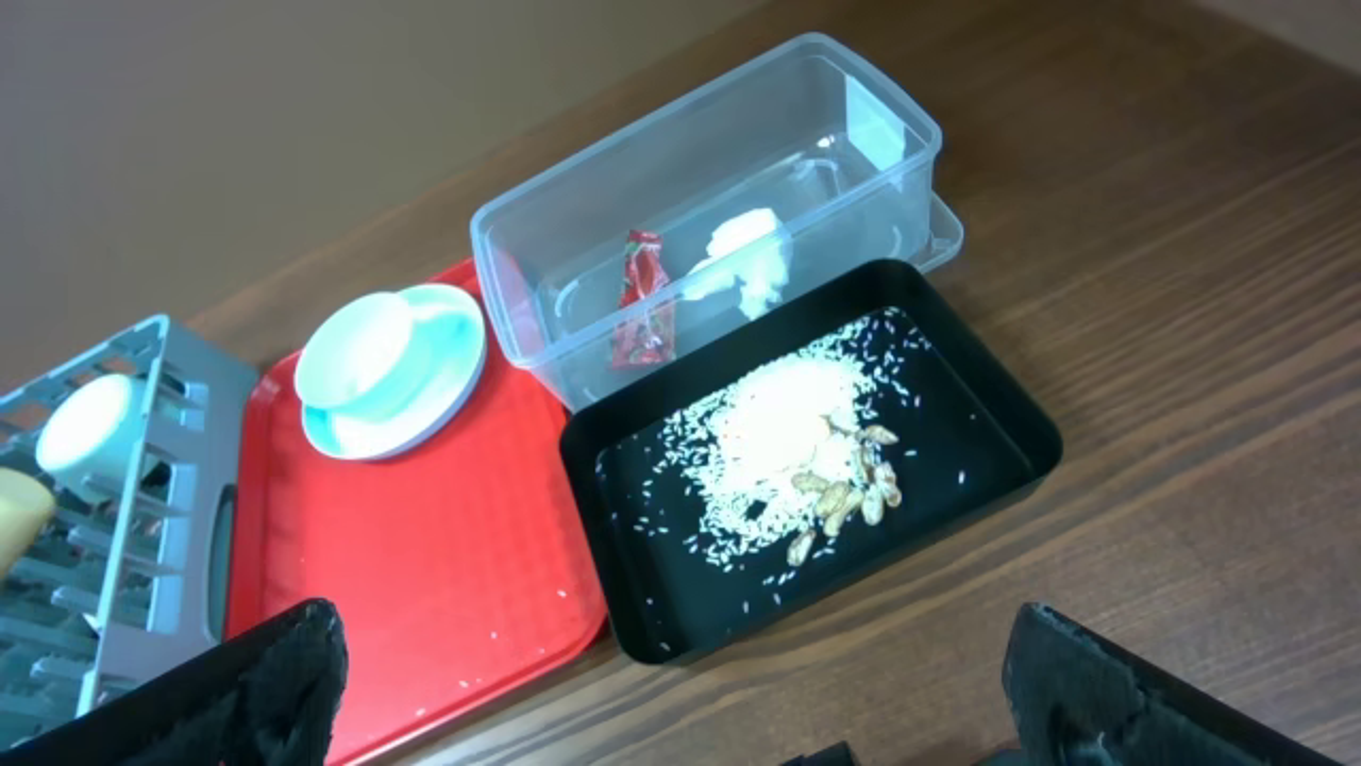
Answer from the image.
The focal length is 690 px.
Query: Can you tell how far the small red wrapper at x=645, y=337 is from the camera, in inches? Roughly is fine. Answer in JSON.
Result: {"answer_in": 18}
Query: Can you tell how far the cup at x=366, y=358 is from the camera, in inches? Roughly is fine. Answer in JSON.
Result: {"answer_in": 22}
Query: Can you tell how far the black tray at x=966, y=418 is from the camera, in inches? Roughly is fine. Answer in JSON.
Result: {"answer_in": 17}
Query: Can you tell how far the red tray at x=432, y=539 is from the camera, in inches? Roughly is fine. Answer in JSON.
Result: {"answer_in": 20}
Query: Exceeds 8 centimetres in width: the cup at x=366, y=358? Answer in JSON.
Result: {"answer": true}
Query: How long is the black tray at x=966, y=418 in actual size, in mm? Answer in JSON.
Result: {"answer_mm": 270}
